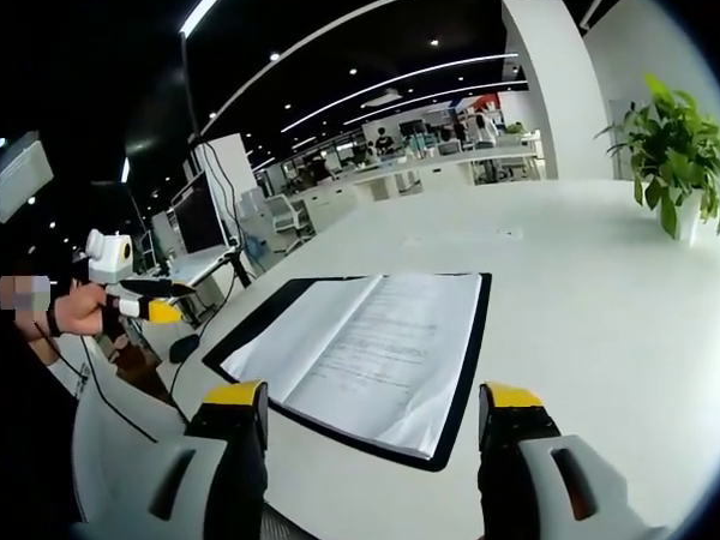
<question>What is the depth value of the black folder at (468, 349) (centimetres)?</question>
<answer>roughly 26.2 centimetres</answer>
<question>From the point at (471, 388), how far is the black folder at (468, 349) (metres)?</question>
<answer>roughly 0.054 metres</answer>
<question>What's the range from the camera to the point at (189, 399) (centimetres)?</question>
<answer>roughly 32.2 centimetres</answer>
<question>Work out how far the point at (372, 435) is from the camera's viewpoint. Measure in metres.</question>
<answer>roughly 0.197 metres</answer>
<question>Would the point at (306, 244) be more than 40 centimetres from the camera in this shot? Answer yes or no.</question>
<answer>yes</answer>
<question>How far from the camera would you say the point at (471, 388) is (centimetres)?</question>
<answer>roughly 21.8 centimetres</answer>
